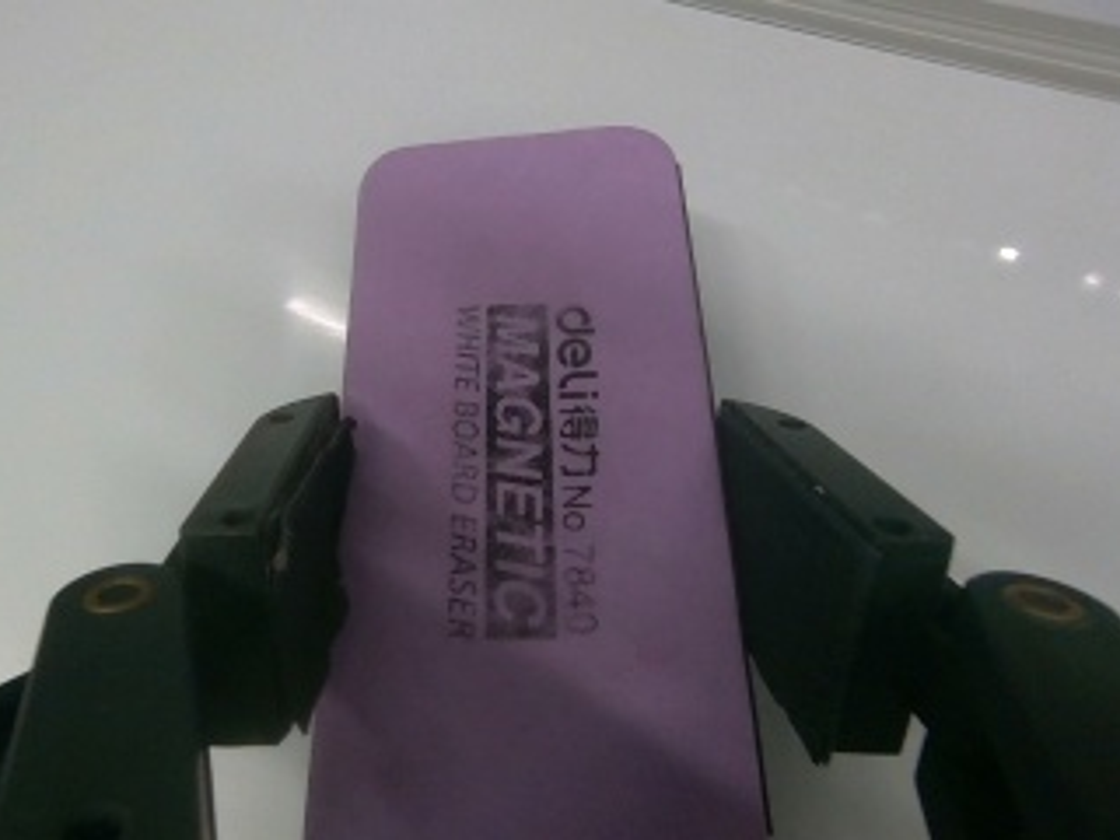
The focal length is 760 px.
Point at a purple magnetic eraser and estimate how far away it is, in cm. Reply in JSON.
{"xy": [537, 701], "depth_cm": 7.7}
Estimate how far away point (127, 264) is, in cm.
16.0
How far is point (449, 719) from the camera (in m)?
0.078
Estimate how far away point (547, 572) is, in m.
0.082
